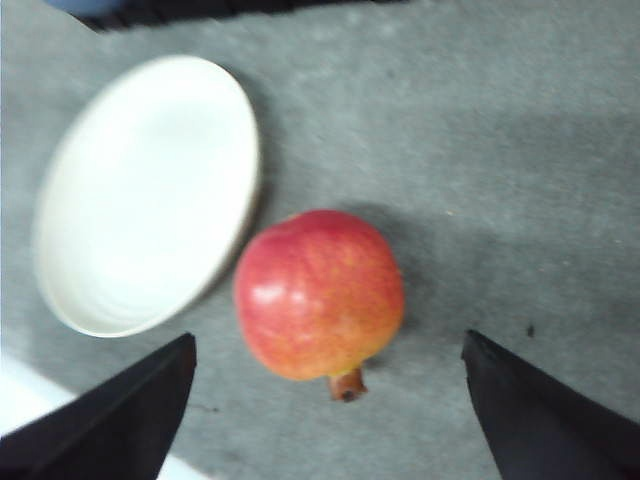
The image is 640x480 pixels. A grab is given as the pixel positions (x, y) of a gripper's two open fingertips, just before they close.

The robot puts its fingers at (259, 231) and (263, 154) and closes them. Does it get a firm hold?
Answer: No

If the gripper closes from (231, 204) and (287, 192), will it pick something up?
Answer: Yes

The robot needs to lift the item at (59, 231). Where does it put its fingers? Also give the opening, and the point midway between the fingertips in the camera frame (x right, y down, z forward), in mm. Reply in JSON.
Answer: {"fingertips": [[188, 249], [224, 302]], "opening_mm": 49, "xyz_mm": [-78, 23, 286]}

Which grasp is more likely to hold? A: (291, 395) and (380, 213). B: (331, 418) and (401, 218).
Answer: A

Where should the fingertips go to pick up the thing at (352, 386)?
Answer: [[290, 393], [349, 201]]

